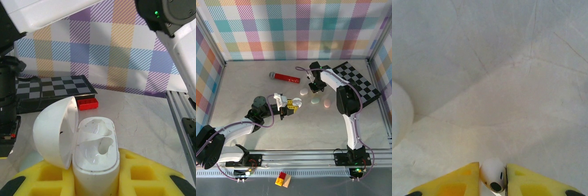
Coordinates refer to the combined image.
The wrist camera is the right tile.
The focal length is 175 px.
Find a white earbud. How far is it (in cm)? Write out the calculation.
Position in the image: (492, 174)
Edge pixels: (492, 158), (492, 191)
Size in pixels = 191 - 158 = 33 px
Physical size ≈ 1.5 cm
Depth = focal length × physical size / size in pixels = 175 × 1.5 / 33 = 8.0 cm
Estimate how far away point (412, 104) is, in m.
0.099
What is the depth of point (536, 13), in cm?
8.7
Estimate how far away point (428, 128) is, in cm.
10.3
